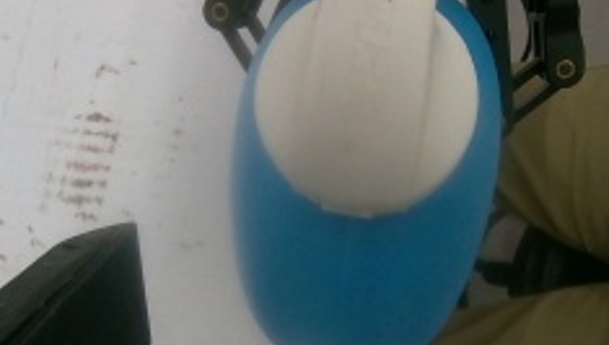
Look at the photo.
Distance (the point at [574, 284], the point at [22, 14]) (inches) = 22
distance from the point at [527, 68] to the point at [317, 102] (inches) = 4
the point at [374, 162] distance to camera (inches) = 3
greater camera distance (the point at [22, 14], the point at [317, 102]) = point at [22, 14]
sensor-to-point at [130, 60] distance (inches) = 16
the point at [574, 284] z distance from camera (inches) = 22
